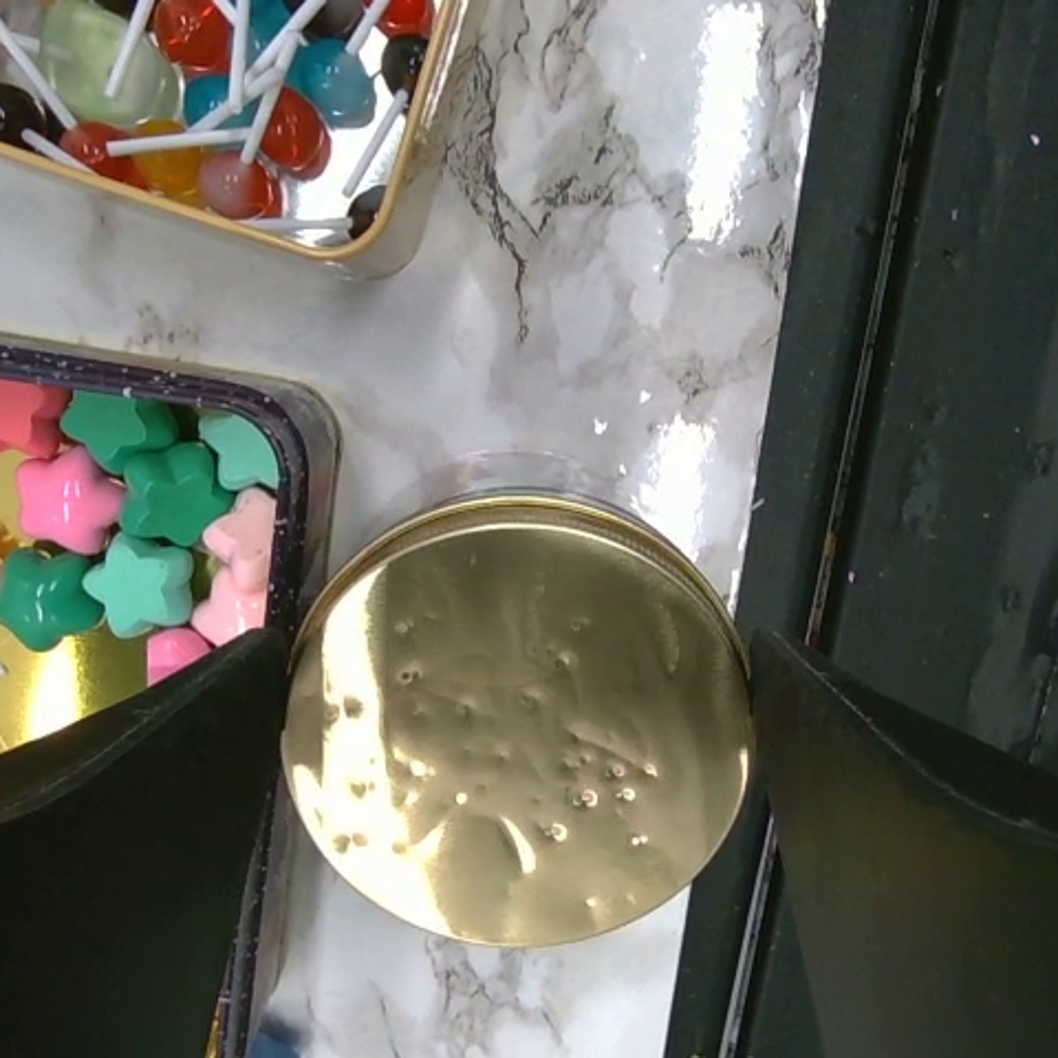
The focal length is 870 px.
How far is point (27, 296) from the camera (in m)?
0.190
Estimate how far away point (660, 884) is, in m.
0.156
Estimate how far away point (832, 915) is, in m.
0.106
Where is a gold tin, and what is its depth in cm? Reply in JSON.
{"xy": [516, 739], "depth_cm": 14.7}
